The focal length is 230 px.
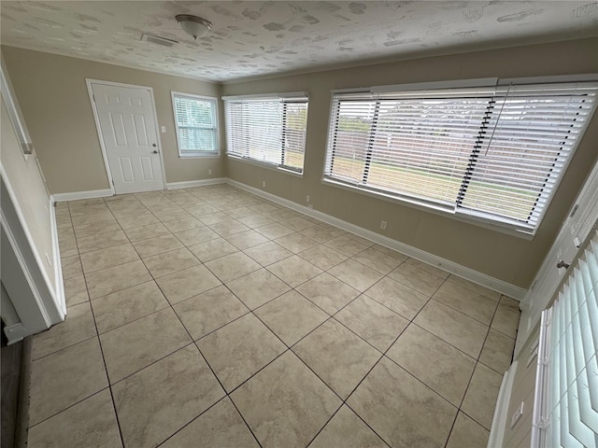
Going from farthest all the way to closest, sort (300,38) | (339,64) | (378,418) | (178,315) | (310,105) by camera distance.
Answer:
(310,105), (339,64), (300,38), (178,315), (378,418)

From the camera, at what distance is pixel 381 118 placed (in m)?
2.99

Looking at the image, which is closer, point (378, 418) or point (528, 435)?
point (528, 435)

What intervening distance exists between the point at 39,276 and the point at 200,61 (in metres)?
3.45

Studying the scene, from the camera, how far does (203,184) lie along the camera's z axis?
18.7 feet

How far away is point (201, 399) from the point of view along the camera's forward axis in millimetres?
1338

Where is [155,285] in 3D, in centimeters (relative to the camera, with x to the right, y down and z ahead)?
(-138, 59, 222)

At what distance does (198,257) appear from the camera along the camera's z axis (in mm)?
2736

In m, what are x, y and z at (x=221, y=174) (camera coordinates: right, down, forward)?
(-2.00, -1.30, 6.02)

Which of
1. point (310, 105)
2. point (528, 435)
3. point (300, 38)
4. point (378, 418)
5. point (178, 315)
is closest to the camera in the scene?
point (528, 435)

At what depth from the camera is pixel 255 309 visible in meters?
2.03

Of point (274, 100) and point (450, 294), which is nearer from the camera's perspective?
point (450, 294)

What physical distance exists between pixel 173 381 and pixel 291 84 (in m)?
4.20

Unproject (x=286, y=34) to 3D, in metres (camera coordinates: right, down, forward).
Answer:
(-0.12, -1.82, 2.21)

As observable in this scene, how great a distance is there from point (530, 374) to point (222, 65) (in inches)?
189

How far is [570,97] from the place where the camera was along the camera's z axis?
1.85 m

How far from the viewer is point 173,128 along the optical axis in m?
4.93

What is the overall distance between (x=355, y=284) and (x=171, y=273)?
6.38 ft

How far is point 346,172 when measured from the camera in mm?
3543

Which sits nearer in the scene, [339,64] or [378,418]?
[378,418]

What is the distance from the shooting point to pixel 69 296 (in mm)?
2010

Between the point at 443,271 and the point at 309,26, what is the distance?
2.95 meters

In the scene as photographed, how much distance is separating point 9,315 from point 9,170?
3.19 ft
